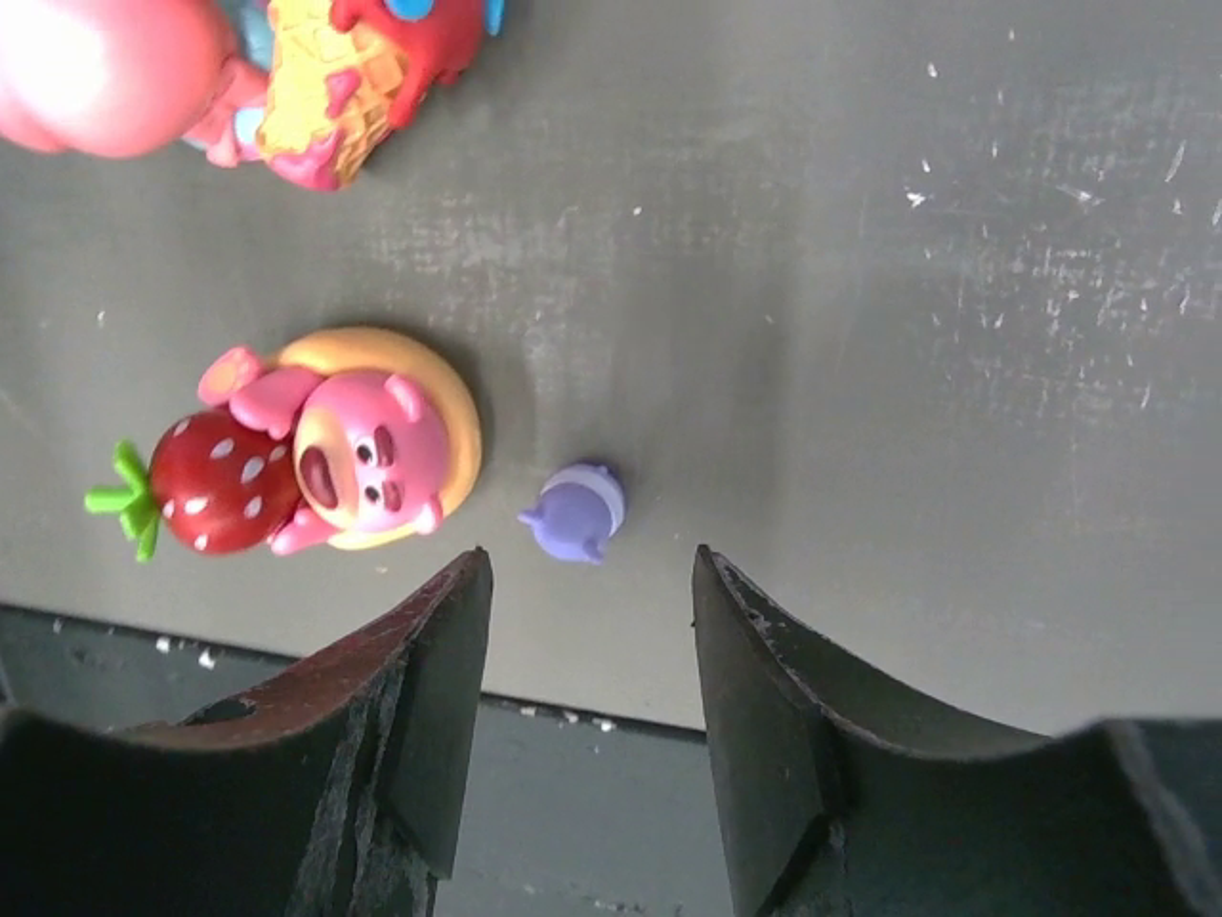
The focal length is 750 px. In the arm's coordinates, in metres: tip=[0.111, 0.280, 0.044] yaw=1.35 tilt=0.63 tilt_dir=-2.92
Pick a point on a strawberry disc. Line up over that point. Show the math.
Strawberry disc: pixel (363, 459)
Spot straight below the gripper: (624, 522)
Gap right in the picture ≈ -0.050 m
Gap up in the picture ≈ 0.017 m
Picture right, in the arm's axes = (cos(yaw), sin(yaw)) = (cos(1.35), sin(1.35)) = (0.219, 0.976)
Picture up, in the arm's axes = (-sin(yaw), cos(yaw)) = (-0.976, 0.219)
Move = gap right * picture right + gap up * picture up = -0.050 * (0.219, 0.976) + 0.017 * (-0.976, 0.219) = (-0.028, -0.045) m
Target = tip + move = (0.111, 0.280) + (-0.028, -0.045) = (0.083, 0.235) m
Length of the move = sqrt((-0.028)^2 + (-0.045)^2) = 0.053 m
Lined up before the move (within 0.02 m)? 0.053 >= 0.02, so no
